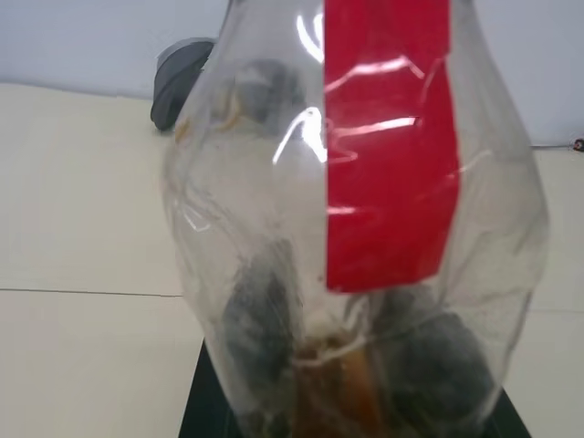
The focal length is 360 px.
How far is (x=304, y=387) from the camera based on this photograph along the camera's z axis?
6.1cm

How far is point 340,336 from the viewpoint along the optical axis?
0.096 meters

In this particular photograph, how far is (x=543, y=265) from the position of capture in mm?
193

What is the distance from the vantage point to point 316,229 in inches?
5.96

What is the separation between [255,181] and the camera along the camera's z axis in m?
0.169

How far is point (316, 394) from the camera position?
59mm

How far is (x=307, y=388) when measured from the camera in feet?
0.199

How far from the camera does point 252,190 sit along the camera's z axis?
0.546ft

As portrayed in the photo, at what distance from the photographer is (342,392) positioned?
0.058 m

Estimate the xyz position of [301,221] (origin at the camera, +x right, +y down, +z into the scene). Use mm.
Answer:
(4, 0, 154)
